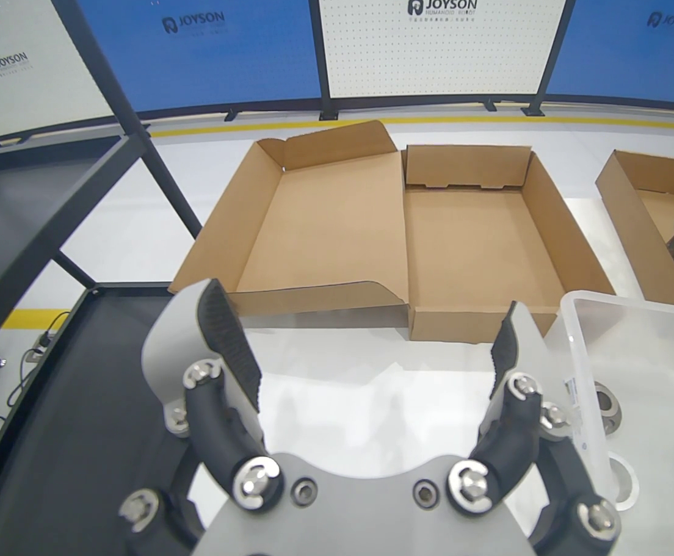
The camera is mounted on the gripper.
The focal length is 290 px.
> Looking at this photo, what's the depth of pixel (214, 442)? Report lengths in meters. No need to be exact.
0.07 m
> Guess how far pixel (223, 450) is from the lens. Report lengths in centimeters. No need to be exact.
7 cm
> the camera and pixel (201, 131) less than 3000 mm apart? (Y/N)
Y
